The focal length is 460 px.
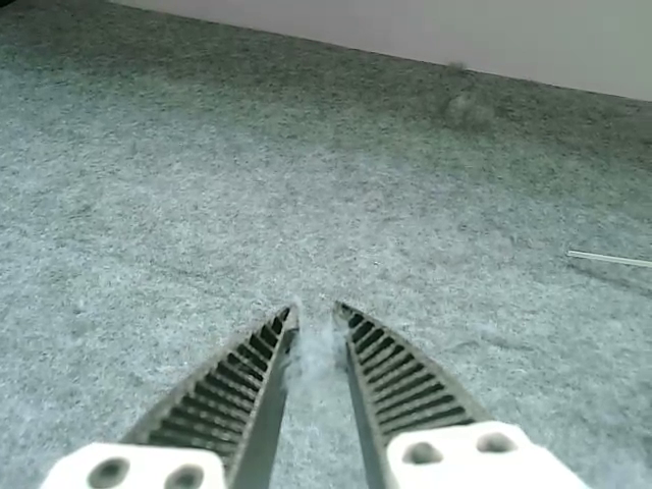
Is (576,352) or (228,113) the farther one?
(228,113)

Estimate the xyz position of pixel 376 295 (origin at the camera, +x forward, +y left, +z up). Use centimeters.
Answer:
(24.3, -2.6, -2.7)

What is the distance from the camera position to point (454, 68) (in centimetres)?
41.9

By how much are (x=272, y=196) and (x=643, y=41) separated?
0.326m

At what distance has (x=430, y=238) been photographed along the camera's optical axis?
0.273 m

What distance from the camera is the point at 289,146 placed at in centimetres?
32.9

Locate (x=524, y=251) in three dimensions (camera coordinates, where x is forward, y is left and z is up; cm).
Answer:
(27.0, -11.6, -0.3)

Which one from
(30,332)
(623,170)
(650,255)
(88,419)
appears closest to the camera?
(88,419)

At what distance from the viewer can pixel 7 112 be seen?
34.0cm

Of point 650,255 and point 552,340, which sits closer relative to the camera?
point 552,340

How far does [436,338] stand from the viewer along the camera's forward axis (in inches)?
8.94

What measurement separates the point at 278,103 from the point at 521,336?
0.249m

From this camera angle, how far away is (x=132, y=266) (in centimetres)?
24.9

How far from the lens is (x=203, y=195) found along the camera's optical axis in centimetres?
28.9

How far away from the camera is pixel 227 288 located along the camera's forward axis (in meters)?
0.241

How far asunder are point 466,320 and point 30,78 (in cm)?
38.3

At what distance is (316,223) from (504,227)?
11.6 centimetres

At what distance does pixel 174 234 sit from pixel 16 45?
297 mm

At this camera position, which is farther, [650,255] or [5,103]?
[5,103]

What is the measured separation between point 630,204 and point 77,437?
13.34 inches

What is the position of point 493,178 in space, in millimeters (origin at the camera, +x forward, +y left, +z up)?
(315, -114, 46)

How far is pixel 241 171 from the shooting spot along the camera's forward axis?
0.307 metres

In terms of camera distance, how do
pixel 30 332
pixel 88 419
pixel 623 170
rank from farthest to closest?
pixel 623 170
pixel 30 332
pixel 88 419
